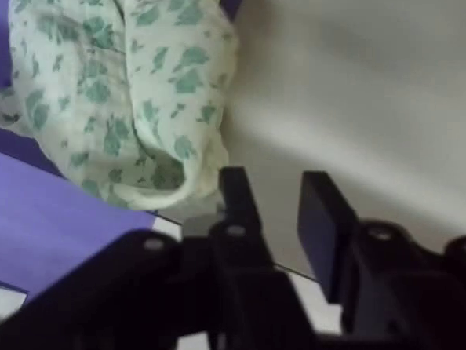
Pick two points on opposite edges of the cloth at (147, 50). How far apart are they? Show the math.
Physical size ≈ 13.4 cm
Edges: (10, 43), (235, 56)
Size in pixels = √((235 − 10)² + (56 − 43)²) = 225 px
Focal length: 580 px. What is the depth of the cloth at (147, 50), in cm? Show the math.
Depth = focal length × physical size ÷ size in pixels = 580 × 13.4 ÷ 225 = 34.5 cm
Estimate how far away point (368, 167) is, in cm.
44.0
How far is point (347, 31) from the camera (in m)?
0.41
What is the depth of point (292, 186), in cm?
43.6
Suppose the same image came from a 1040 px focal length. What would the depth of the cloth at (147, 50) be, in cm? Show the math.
Depth = focal length × physical size ÷ size in pixels = 1040 × 13.4 ÷ 225 = 61.9 cm
